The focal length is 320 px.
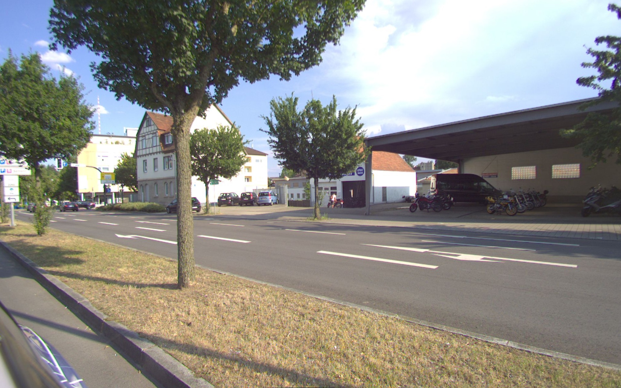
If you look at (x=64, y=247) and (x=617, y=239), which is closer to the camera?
(x=64, y=247)

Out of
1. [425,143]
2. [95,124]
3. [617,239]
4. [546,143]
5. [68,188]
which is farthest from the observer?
[68,188]

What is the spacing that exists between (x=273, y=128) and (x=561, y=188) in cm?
2749

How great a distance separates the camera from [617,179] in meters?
26.9

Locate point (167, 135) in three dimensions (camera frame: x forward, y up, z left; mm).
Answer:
(37835, 6474, 16181)

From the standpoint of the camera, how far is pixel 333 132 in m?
18.0

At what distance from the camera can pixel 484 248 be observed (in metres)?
8.65

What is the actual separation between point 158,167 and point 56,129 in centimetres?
2926

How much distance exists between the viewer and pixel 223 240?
11.2 m

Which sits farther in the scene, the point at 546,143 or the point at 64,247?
the point at 546,143

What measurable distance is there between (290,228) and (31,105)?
34.1 feet

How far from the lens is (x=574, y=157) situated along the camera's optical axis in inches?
1135

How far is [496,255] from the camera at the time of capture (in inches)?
297

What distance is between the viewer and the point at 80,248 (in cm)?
886

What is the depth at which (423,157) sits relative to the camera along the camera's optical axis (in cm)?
2766

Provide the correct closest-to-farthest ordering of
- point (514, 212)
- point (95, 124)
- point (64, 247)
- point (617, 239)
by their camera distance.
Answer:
point (64, 247), point (617, 239), point (95, 124), point (514, 212)

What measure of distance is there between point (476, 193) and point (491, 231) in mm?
16008

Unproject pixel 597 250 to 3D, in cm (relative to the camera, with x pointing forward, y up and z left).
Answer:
(802, -140, -727)

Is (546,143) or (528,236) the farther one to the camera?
(546,143)

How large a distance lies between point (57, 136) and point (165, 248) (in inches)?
211

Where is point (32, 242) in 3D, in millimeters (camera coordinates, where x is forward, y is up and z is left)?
(10313, -1559, 8731)

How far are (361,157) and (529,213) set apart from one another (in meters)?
10.2

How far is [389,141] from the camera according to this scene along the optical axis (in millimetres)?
19653
